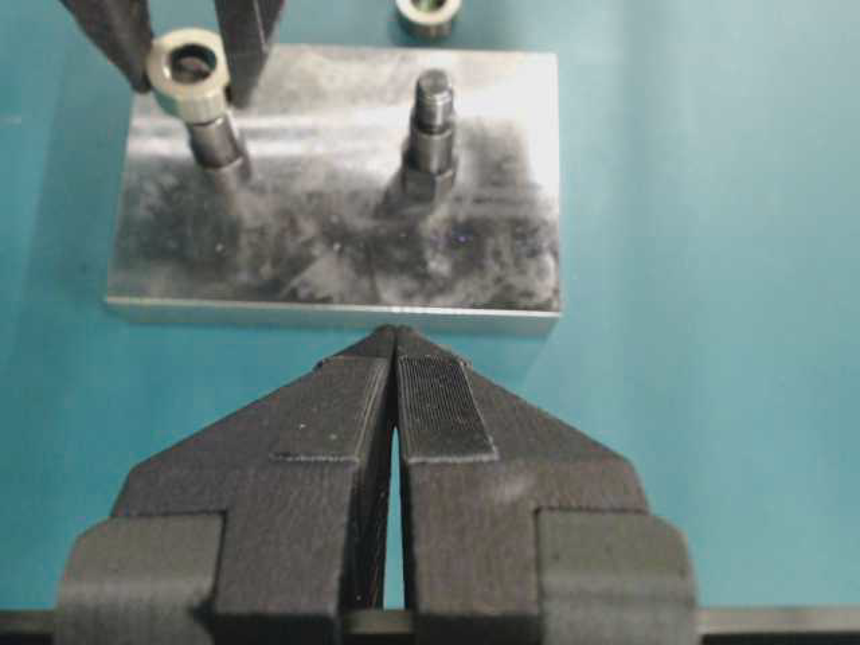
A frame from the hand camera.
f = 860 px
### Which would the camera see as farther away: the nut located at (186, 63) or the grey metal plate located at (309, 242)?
The grey metal plate

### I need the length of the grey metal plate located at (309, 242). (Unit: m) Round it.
About 0.15 m

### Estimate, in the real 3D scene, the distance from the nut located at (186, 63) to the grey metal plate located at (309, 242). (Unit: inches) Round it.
About 3 in

